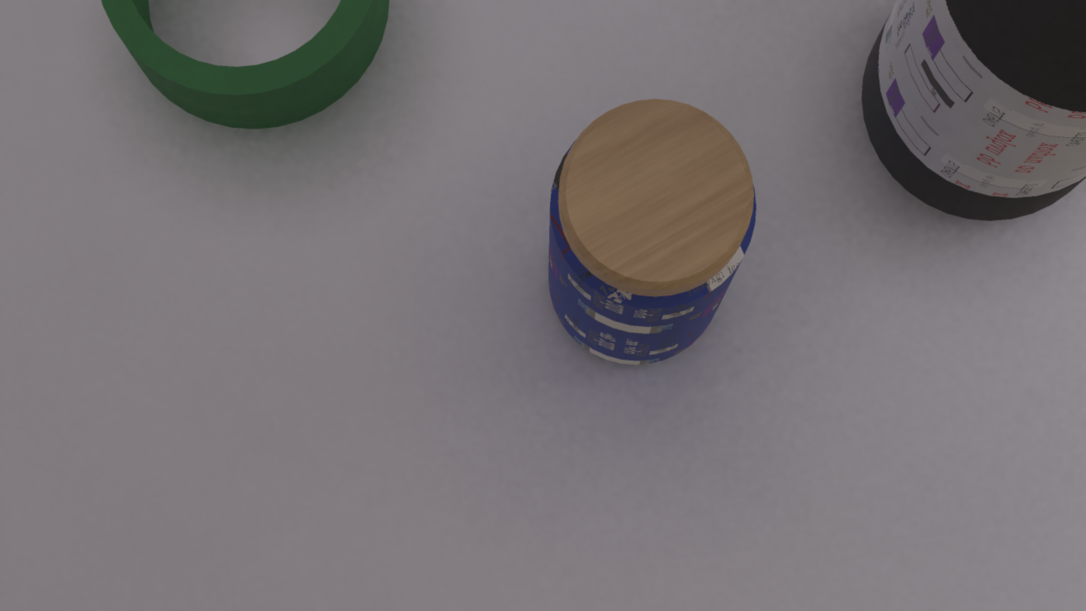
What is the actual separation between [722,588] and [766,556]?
19mm

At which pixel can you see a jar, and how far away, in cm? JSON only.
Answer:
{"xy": [647, 229], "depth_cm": 62.8}

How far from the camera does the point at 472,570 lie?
29.97 inches

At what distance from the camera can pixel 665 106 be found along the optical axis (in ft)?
2.078

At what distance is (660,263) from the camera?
62.6 cm

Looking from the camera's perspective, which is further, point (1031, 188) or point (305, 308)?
point (305, 308)

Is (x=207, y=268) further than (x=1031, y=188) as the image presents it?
Yes

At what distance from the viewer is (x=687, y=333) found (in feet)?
2.365

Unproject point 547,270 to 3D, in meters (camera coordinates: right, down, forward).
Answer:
(0.001, -0.012, 0.778)

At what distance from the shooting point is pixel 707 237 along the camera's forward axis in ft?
2.058

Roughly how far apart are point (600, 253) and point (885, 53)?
15.9 centimetres

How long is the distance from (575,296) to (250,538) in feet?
0.522

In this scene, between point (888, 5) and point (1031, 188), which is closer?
point (1031, 188)

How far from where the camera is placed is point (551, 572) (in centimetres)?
76.1

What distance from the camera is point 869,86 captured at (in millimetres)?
769

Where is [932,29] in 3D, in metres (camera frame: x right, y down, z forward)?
(0.114, -0.081, 0.656)

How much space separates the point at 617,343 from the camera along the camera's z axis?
2.371 feet

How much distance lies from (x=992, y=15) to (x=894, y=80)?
125 millimetres
